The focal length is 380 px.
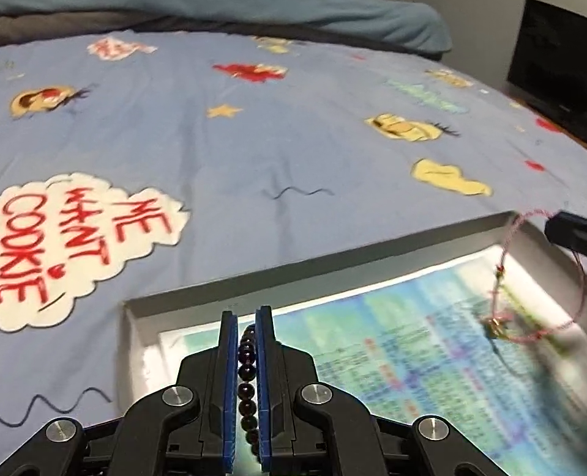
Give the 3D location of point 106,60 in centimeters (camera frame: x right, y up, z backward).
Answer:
(-31.9, 31.3, -54.8)

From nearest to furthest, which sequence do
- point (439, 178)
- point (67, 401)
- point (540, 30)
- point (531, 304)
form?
point (67, 401) → point (531, 304) → point (439, 178) → point (540, 30)

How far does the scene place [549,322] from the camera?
8.86 inches

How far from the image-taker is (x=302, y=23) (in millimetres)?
931

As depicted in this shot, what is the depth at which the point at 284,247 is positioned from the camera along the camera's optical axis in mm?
251

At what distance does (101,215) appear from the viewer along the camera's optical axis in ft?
0.786

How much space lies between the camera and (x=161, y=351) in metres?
0.171

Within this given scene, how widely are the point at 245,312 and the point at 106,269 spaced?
0.089 metres

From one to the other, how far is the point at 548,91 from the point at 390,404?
169.8 cm

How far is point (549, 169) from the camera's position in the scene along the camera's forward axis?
491mm

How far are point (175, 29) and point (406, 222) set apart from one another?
0.850 m

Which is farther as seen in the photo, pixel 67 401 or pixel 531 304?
pixel 531 304

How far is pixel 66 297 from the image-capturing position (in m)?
0.180

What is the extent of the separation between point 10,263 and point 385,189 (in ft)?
1.004

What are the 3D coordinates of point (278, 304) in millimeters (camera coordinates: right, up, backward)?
(-8, -36, -201)

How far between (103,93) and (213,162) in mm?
245

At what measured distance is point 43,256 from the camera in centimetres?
19.8

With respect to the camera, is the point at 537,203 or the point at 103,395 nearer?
the point at 103,395

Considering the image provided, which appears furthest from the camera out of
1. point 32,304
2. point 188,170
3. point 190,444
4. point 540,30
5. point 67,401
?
point 540,30

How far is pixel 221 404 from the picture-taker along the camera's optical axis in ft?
0.238

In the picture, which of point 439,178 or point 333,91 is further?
point 333,91

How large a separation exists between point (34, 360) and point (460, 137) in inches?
22.14

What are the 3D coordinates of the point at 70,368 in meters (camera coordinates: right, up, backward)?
(-0.105, -0.064, -0.150)
